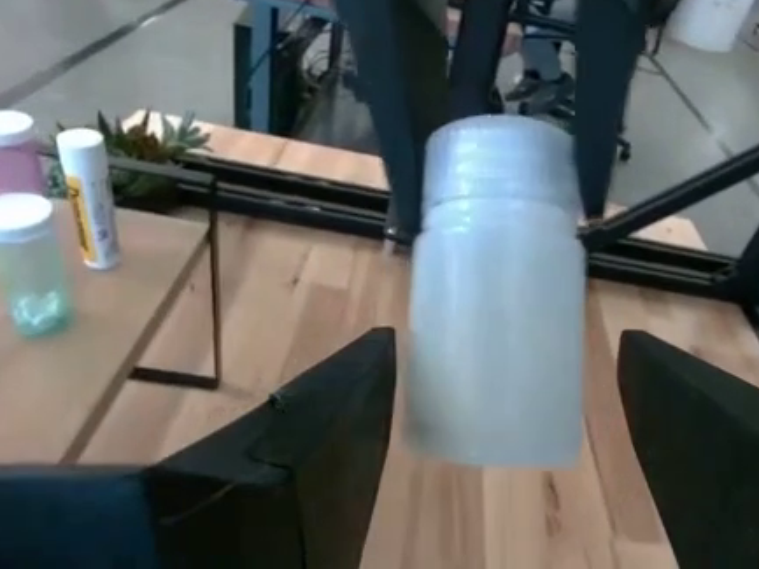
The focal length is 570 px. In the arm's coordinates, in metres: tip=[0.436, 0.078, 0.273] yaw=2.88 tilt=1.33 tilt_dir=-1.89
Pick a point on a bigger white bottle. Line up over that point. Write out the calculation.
Bigger white bottle: at (500, 279)
Going straight down, the gripper lands at: (519, 357)
Error right in the picture: about -0.008 m
Error up in the picture: about -0.001 m
Picture right, in the arm's axes = (cos(yaw), sin(yaw)) = (cos(2.88), sin(2.88)) = (-0.966, 0.259)
Picture up, in the arm's axes = (-sin(yaw), cos(yaw)) = (-0.259, -0.966)
Move = error right * picture right + error up * picture up = -0.008 * (-0.966, 0.259) + (-0.001) * (-0.259, -0.966) = (0.008, -0.001) m
Target = tip + move = (0.436, 0.078) + (0.008, -0.001) = (0.444, 0.077) m
Distance to move = sqrt(0.008^2 + (-0.001)^2) = 0.008 m
Lined up to begin with (within 0.02 m)? 0.008 < 0.02, so yes
